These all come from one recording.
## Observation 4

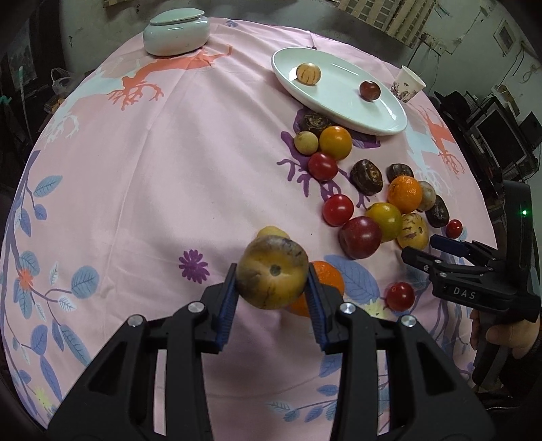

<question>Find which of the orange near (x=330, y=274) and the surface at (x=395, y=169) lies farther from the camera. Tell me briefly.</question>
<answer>The surface at (x=395, y=169), I'd say.</answer>
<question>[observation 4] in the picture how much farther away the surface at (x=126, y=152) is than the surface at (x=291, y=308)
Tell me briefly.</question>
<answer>Around 0.032 meters, I think.</answer>
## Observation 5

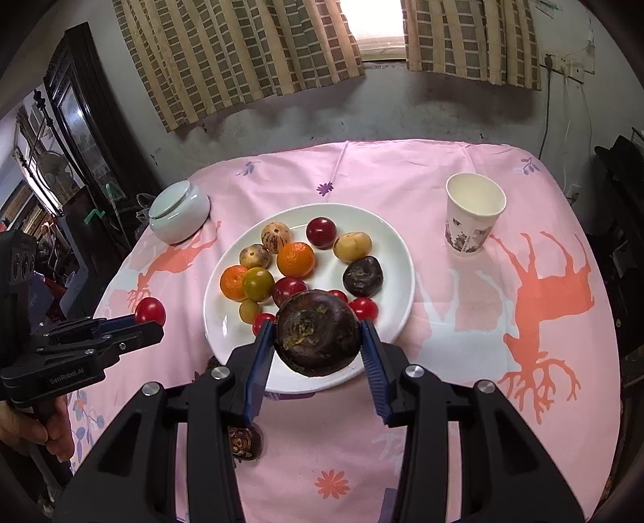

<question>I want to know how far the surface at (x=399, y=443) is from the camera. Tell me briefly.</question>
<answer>I'd say 0.176 meters.</answer>
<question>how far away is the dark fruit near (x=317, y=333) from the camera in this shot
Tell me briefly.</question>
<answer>That's 0.107 meters.</answer>
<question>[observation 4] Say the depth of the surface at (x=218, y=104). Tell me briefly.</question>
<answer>Somewhere near 0.236 meters.</answer>
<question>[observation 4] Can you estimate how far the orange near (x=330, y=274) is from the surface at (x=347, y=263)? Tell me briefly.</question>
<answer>Looks like 0.054 meters.</answer>
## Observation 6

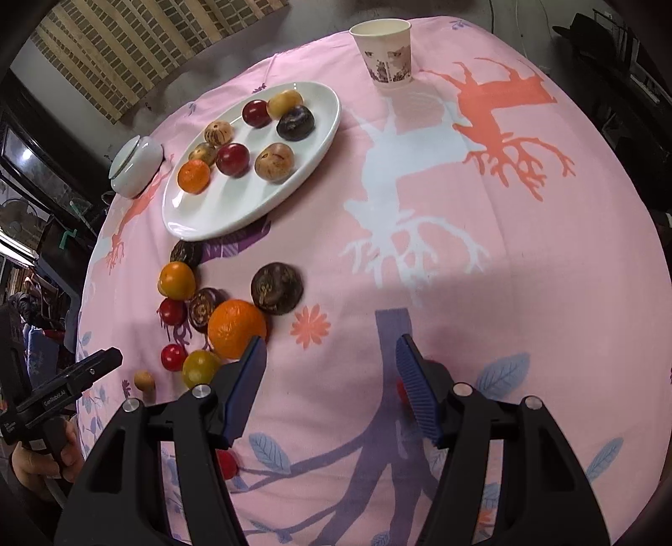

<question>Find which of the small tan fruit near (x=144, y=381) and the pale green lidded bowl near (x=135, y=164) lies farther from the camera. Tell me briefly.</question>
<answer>Probably the pale green lidded bowl.</answer>
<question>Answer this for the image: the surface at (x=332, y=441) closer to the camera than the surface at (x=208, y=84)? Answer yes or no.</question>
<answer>yes</answer>
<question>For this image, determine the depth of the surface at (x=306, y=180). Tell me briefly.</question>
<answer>Roughly 0.244 meters from the viewpoint.</answer>
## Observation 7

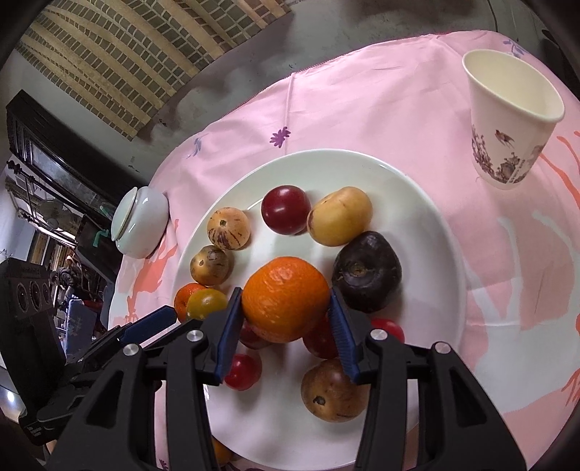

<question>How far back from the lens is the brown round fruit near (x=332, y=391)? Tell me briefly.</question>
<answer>Approximately 0.095 meters.</answer>
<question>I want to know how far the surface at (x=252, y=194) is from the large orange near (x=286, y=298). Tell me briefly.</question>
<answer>Somewhere around 0.150 meters.</answer>
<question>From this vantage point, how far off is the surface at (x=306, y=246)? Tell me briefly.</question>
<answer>I'd say 0.183 meters.</answer>
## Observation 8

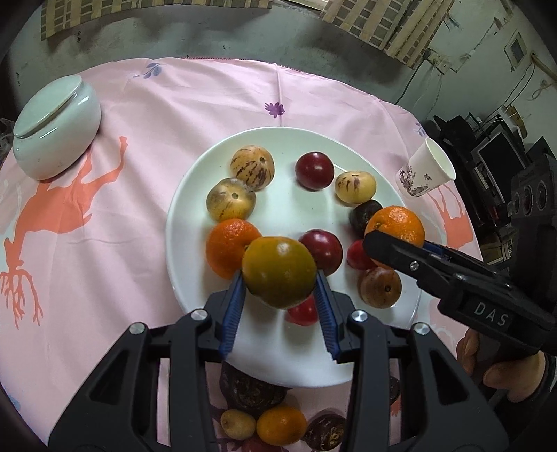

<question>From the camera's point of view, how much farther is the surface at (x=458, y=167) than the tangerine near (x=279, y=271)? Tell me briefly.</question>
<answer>0.737 meters farther.</answer>
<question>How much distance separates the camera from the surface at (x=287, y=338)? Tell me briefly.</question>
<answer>Estimated at 0.157 meters.</answer>
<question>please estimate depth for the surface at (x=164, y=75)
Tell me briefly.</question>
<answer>Approximately 0.249 meters.</answer>
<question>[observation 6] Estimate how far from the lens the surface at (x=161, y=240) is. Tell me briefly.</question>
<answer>Its depth is about 0.304 meters.</answer>
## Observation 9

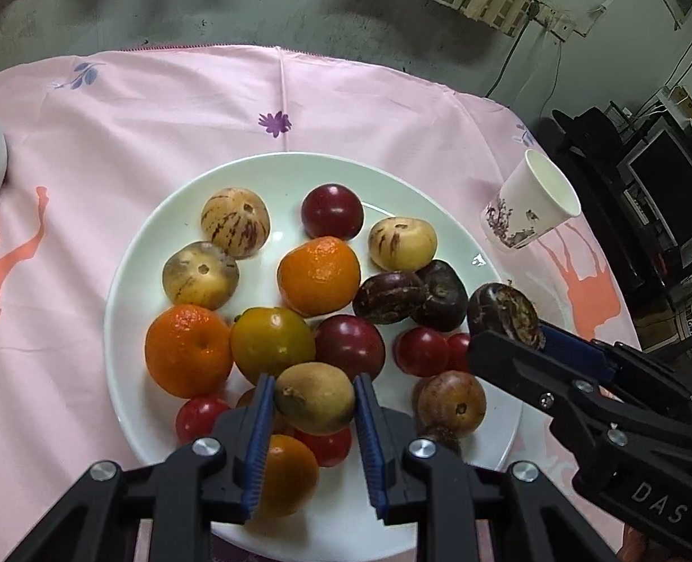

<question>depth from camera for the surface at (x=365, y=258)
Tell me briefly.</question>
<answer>Depth: 0.246 meters.</answer>
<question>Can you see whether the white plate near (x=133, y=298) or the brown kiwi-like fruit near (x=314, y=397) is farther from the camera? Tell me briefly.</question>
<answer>The white plate lies farther out.</answer>
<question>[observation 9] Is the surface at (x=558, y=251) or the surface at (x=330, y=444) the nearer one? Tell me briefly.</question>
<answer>It looks like the surface at (x=330, y=444) is nearer.</answer>
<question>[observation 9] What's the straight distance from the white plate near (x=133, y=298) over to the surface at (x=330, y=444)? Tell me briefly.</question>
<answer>~0.125 meters</answer>
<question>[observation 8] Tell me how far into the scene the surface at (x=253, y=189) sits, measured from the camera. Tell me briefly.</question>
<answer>About 0.194 meters.</answer>
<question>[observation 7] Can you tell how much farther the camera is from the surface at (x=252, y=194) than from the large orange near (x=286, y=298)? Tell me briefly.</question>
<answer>It's 0.127 meters farther away.</answer>
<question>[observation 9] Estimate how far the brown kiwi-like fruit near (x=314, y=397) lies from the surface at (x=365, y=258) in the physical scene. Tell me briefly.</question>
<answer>Around 0.151 meters.</answer>
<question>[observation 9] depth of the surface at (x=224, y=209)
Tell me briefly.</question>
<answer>0.184 meters, roughly.</answer>
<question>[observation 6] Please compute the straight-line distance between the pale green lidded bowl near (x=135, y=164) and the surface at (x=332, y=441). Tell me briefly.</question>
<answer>It comes to 0.553 meters.</answer>
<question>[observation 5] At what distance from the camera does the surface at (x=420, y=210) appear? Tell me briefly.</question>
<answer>It's about 0.336 meters away.</answer>
